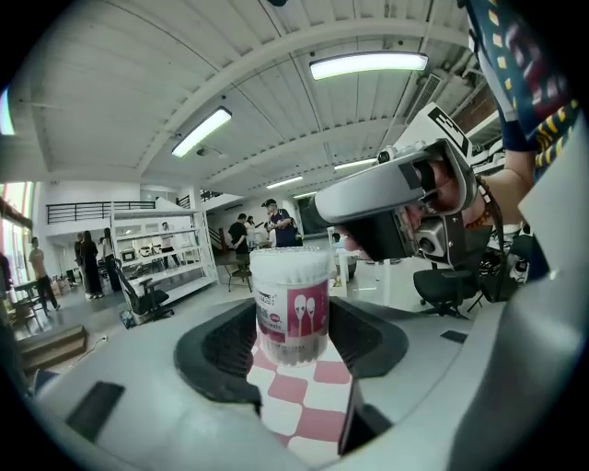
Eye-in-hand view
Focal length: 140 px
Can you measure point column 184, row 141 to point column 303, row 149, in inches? around 99.2 in
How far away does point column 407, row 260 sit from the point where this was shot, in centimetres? around 250.0 cm
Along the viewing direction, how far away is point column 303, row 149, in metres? around 3.065 m
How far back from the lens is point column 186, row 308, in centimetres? around 196.2 cm
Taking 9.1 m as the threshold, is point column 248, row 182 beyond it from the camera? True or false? false
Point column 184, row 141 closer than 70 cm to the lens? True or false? false
